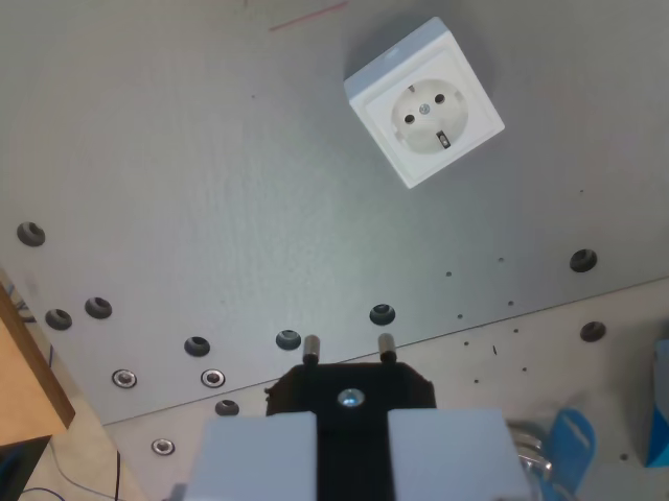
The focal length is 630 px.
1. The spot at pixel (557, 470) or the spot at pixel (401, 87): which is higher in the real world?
The spot at pixel (401, 87).
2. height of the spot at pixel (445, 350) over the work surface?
0.0 inches.
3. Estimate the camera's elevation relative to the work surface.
14.7 inches.
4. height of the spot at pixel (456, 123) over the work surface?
1.6 inches.
